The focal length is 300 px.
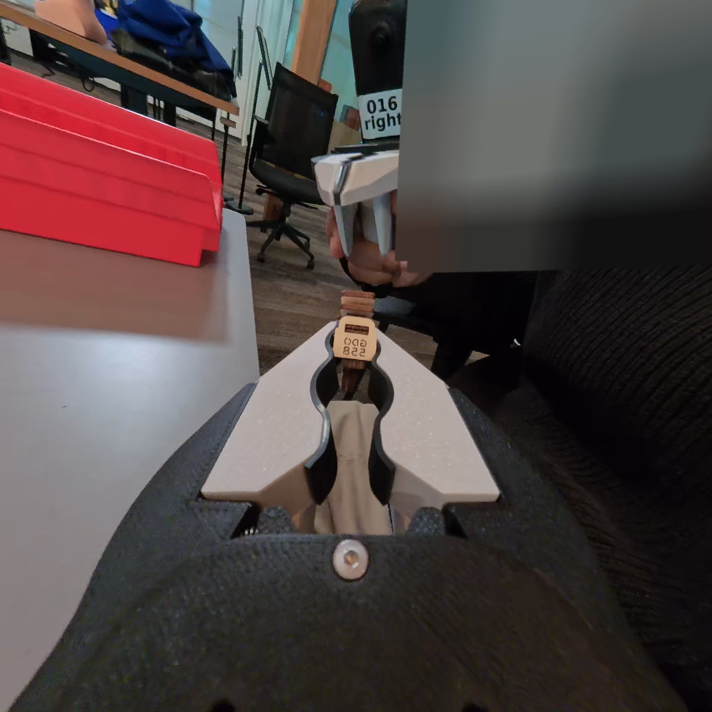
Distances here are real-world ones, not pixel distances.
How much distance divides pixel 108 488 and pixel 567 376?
297 mm

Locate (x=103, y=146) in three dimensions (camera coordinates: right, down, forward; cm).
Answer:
(-21.3, -17.6, 25.2)

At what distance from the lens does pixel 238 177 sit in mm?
3594

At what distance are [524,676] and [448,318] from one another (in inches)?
15.19

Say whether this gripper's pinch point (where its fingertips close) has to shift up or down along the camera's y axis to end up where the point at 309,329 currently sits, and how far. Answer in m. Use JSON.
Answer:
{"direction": "up", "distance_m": 0.136}

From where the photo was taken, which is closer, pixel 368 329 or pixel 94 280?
pixel 368 329

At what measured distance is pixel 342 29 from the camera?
14.621ft

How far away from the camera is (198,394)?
0.218 metres

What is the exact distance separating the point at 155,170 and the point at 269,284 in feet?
5.495

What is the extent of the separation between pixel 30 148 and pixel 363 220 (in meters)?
0.276

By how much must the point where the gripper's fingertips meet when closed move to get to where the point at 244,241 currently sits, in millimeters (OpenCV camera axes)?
(-170, -161, 305)

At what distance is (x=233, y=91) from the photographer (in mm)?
1372

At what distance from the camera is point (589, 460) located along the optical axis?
197mm

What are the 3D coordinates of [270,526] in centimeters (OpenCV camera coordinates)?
(-1.6, 3.3, 5.8)

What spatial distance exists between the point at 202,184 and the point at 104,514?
28.3 cm

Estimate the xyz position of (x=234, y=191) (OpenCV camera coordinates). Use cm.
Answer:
(-128.9, -173.6, 316.1)

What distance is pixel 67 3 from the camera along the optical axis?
3.460ft

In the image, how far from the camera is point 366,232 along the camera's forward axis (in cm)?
23.8

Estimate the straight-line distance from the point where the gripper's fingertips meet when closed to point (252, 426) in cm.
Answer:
8.5

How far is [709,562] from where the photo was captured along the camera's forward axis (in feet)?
0.442

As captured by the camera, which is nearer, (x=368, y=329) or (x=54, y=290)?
(x=368, y=329)

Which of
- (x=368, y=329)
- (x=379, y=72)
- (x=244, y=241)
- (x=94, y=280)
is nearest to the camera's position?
(x=368, y=329)

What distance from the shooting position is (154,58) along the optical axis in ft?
3.628

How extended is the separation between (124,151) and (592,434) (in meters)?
0.427

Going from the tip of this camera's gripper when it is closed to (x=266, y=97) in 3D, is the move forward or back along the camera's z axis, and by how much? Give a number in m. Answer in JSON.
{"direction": "forward", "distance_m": 4.808}

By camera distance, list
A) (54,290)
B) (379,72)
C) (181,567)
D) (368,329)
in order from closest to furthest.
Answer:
(181,567) → (368,329) → (379,72) → (54,290)
